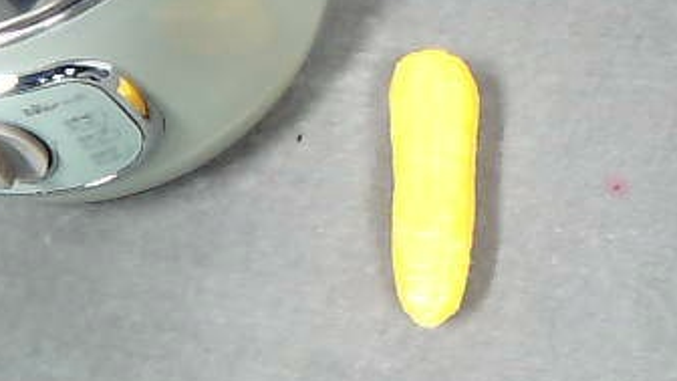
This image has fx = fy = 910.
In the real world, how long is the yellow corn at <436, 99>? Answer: around 0.127 meters
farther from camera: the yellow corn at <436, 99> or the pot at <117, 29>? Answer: the yellow corn
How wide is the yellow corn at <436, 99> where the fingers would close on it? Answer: around 0.035 meters
